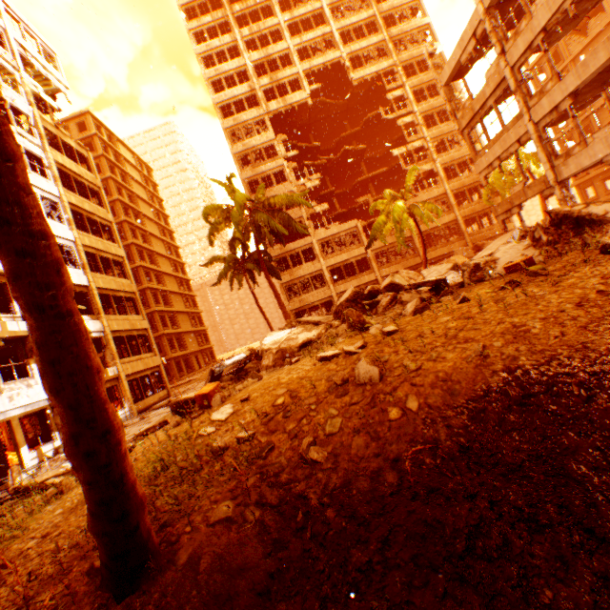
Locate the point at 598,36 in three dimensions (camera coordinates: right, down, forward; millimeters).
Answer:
(29158, -26693, 30344)

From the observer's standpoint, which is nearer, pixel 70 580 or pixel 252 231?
pixel 70 580

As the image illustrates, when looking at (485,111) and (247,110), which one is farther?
(247,110)

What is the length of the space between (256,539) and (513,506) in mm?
2533

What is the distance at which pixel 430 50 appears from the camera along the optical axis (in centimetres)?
2008

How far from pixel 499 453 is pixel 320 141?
46.6 meters

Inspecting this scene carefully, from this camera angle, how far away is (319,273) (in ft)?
106

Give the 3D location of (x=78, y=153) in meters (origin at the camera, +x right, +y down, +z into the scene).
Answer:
(-18.33, -12.24, 24.70)

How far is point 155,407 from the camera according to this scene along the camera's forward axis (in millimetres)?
17641

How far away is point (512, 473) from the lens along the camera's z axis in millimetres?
3033

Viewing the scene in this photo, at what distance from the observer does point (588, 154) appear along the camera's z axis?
1273cm

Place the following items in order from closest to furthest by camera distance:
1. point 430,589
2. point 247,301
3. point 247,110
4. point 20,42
1. point 430,589
2. point 20,42
3. point 247,110
4. point 247,301

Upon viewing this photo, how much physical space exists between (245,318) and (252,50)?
5416 cm

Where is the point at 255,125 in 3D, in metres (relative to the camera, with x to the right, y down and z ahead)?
(-5.60, -20.51, 34.81)

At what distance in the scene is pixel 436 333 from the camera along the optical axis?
5.37 m

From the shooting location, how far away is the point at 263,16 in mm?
35500

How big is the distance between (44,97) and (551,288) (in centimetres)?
3163

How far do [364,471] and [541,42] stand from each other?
18.8m

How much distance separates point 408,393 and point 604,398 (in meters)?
1.99

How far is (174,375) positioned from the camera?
123 ft

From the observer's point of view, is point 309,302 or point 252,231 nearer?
point 252,231

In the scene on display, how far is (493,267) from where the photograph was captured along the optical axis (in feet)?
24.9

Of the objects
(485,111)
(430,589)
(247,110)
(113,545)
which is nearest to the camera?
(430,589)
